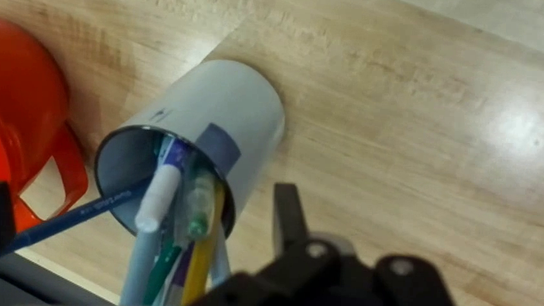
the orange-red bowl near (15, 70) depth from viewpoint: 29 centimetres
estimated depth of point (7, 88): 28 centimetres
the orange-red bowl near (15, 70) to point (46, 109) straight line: 3 centimetres
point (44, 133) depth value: 31 centimetres
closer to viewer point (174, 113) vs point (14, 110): point (174, 113)
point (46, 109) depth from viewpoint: 31 centimetres
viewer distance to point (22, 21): 32 centimetres
